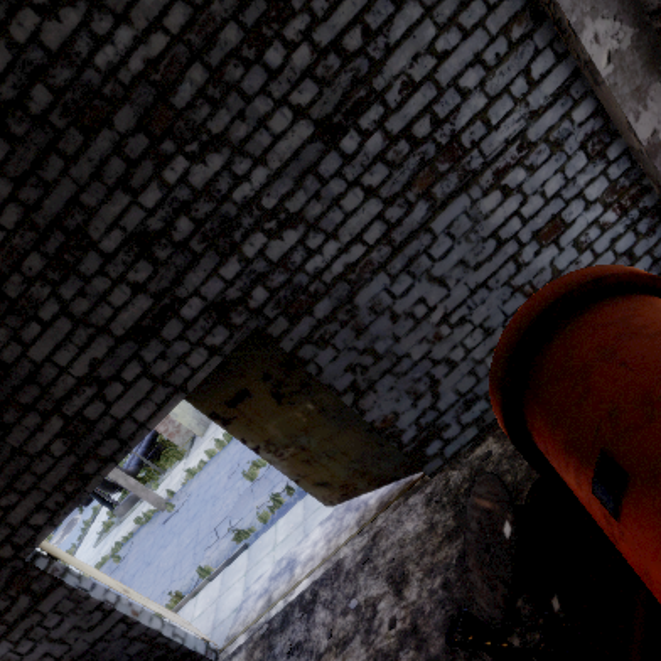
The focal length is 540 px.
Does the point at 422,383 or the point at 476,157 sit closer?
the point at 476,157

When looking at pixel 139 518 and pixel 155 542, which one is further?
pixel 139 518

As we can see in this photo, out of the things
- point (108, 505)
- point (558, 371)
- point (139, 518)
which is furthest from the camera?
point (108, 505)

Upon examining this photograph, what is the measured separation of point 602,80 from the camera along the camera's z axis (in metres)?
6.86

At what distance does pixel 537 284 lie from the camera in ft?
26.1

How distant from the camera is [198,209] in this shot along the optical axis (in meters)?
7.56

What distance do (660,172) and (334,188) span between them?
444 centimetres

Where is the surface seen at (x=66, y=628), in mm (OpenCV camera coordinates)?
(-4530, 5217, 9497)

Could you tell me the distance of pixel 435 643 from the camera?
625 centimetres

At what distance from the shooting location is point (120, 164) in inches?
291

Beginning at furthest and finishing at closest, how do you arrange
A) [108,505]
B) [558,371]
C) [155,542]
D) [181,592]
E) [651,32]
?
[108,505], [155,542], [181,592], [651,32], [558,371]

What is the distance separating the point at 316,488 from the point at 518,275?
18.8 ft

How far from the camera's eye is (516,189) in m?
7.57

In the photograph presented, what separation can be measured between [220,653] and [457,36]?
11.0 m

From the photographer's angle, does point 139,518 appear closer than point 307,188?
No

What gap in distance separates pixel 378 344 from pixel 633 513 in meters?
5.07

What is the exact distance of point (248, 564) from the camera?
42.6 ft

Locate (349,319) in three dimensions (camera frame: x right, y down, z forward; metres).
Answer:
(0.33, -0.12, 8.05)

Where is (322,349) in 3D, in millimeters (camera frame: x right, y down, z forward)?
(-66, 330, 8170)

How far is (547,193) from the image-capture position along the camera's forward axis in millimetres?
7595

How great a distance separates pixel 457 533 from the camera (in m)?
7.50

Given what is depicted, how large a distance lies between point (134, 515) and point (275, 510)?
15.2 m

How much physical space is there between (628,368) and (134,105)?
6.34 meters
